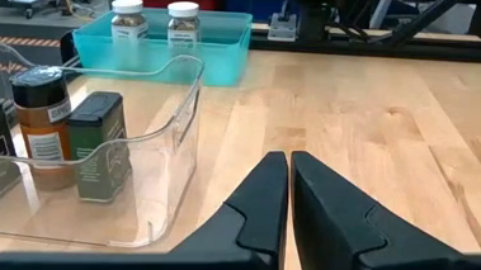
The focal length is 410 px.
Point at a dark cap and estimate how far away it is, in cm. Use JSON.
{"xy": [37, 85], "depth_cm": 34.3}
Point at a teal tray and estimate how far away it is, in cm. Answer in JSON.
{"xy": [122, 56], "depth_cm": 61.2}
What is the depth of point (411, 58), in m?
0.742
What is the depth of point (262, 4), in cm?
237.5
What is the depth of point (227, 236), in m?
0.063
